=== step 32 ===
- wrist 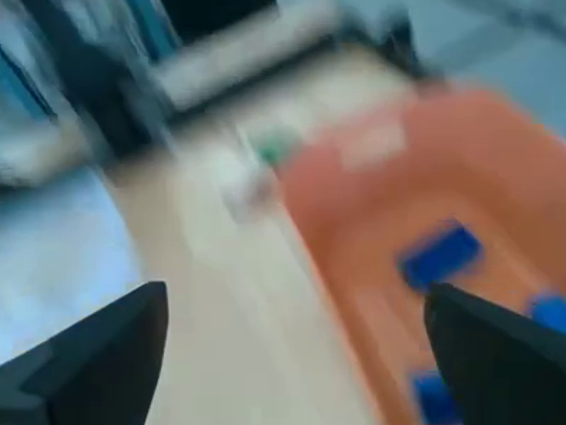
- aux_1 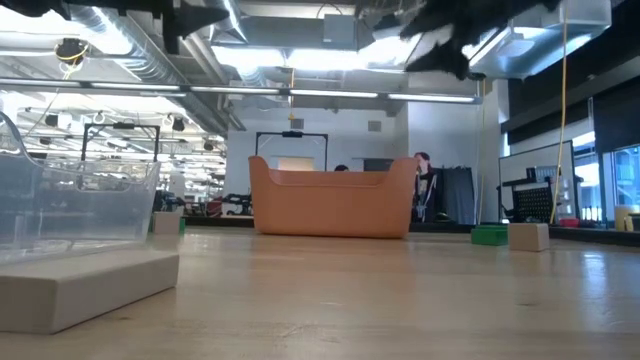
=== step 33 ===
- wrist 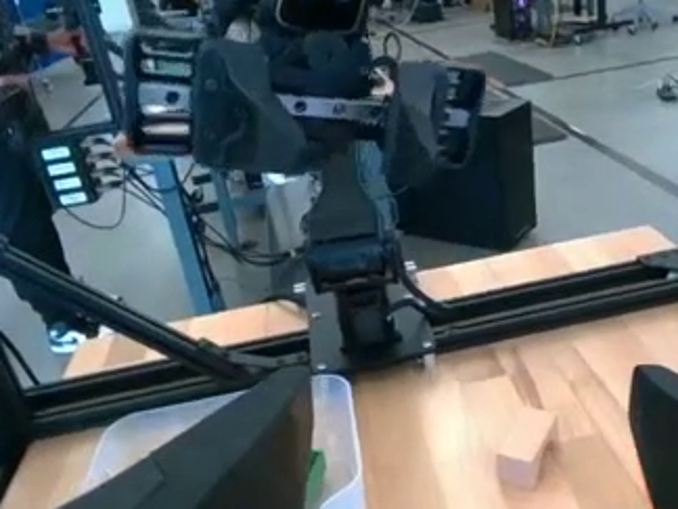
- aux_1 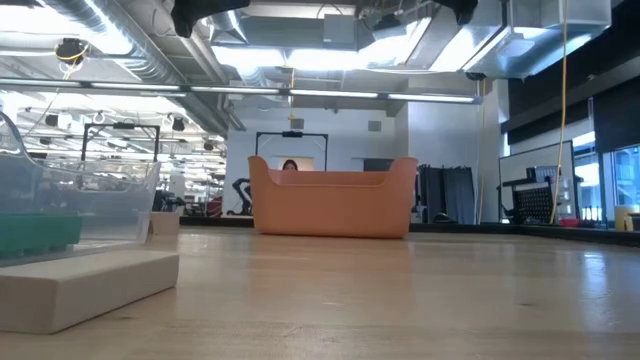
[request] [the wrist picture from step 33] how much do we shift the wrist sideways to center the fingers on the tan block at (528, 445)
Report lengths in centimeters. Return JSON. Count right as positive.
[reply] {"right_cm": 7.4}
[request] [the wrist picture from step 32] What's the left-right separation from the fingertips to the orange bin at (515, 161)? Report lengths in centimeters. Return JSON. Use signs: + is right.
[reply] {"right_cm": 18.0}
